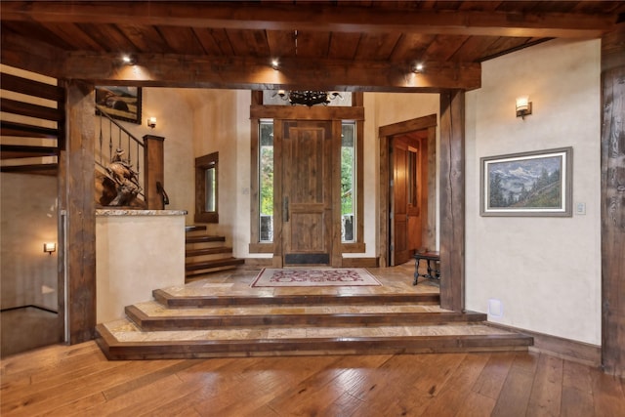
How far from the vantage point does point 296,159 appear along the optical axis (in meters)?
4.68

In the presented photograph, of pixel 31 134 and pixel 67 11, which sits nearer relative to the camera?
pixel 67 11

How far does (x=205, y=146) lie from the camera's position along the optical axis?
5598 mm

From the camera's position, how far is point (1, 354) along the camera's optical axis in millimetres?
2559

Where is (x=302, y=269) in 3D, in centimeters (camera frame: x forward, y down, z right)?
(449, 101, -17)

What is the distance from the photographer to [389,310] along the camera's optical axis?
2.84 m

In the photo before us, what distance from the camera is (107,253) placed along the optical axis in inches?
114

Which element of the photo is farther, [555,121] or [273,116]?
[273,116]

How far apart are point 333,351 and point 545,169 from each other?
2537 mm

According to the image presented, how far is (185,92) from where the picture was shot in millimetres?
5746

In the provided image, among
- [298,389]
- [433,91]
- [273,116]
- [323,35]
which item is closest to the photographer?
[298,389]

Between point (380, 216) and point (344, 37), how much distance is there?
9.69ft

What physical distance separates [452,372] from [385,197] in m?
2.93

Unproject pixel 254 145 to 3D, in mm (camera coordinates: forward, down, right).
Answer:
(4723, -1113, -1018)

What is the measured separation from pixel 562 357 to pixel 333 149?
3.76 metres

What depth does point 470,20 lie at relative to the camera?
2162 millimetres

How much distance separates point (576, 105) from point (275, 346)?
11.1 feet

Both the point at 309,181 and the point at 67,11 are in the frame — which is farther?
the point at 309,181

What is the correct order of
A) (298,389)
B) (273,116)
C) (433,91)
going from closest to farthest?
(298,389)
(433,91)
(273,116)

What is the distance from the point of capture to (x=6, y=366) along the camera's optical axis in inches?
88.4

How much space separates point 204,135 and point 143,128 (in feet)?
3.80

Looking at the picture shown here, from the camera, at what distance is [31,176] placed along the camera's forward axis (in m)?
3.86

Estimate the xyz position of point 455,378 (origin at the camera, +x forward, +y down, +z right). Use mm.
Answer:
(2090, 1318, 1110)
